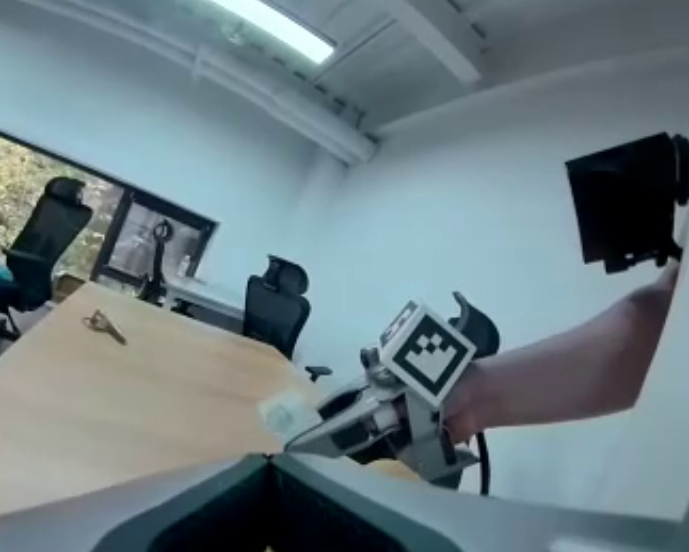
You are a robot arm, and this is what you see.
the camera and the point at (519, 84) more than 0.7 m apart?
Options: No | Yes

Yes

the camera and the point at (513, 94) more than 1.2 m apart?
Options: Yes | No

Yes

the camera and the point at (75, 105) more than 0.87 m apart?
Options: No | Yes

Yes

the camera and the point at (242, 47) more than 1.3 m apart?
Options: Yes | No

Yes

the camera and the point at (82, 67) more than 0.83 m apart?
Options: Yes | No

Yes

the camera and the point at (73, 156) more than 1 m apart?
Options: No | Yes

Yes

